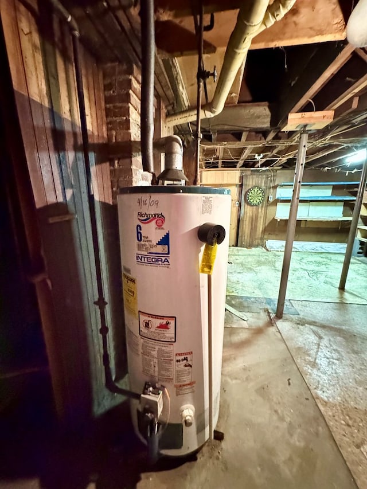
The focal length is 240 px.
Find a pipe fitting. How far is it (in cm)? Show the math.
Location: (171, 158)
Opposite edges: (167, 136), (175, 181)
Size in pixels = √((175 - 167)² + (181 - 136)²) = 46 px
Actual size ≈ 25.6 cm
Depth = focal length · actual size / size in pixels = 240 · 25.6 / 46 = 133.6 cm
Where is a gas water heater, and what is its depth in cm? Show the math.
Location: (175, 309)
Opposite edges: (172, 186), (175, 454)
Size in pixels = √((175 - 172)² + (454 - 186)²) = 268 px
Actual size ≈ 126.8 cm
Depth = focal length · actual size / size in pixels = 240 · 126.8 / 268 = 113.6 cm
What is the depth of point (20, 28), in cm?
97.4
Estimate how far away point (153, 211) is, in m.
1.006
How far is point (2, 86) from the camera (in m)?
0.969
